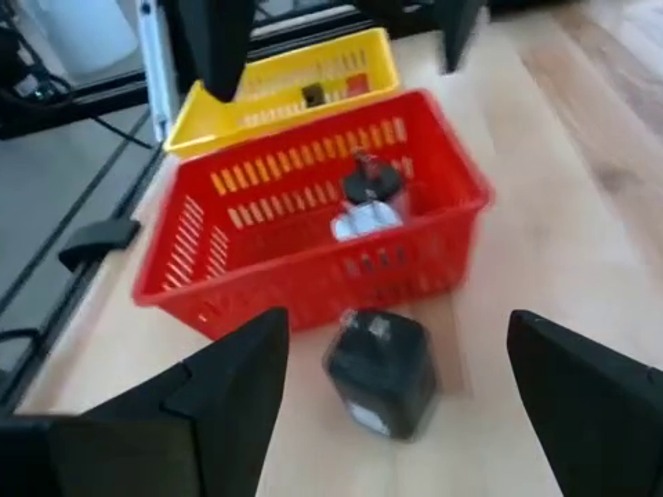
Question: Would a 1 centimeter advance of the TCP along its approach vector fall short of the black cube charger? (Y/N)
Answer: Y.

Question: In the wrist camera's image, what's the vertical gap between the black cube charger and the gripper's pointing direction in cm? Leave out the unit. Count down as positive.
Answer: 3.5

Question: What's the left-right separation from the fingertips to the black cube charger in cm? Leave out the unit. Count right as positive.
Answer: -0.3

